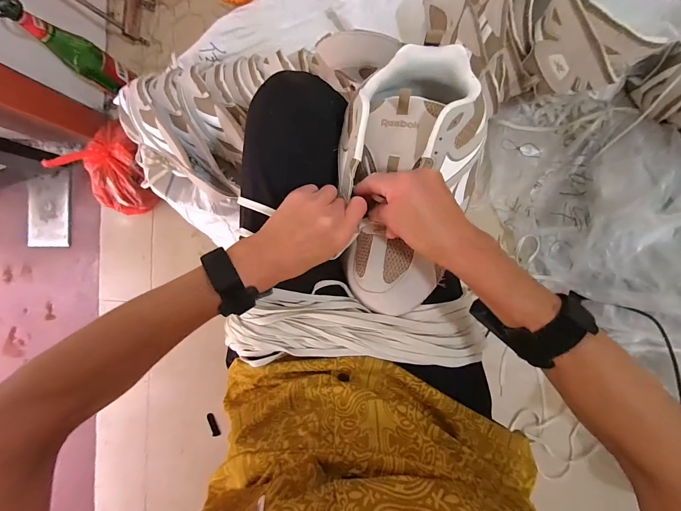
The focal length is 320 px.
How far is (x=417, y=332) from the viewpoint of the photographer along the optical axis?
33.6 cm

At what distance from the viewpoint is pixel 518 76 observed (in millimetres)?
552

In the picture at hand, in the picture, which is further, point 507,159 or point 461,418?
point 507,159

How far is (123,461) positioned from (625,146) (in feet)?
4.077

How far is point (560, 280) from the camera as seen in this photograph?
62.3cm

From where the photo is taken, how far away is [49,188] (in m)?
0.760

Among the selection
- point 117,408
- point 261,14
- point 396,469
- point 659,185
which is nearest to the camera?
point 396,469

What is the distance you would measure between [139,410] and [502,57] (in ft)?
3.356

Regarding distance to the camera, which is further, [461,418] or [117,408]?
[117,408]

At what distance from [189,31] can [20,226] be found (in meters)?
0.639

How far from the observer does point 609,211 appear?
575 millimetres

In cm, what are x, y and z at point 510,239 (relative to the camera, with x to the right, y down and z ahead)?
(34.8, -3.4, 65.7)

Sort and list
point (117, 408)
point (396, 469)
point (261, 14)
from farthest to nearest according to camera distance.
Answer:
1. point (117, 408)
2. point (261, 14)
3. point (396, 469)

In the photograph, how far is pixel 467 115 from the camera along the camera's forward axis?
297mm

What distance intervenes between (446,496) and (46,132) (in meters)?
1.044

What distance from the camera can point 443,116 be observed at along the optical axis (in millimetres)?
288

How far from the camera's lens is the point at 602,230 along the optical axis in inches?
22.56

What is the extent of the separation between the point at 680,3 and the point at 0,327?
1.674 m

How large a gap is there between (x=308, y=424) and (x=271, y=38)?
70.0 cm

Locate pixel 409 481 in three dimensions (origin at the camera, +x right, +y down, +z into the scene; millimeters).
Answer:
(52, 170, 244)

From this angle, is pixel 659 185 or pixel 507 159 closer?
pixel 659 185

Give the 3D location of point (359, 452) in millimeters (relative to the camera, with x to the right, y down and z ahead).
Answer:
(15, 167, 274)

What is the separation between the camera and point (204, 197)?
597 millimetres
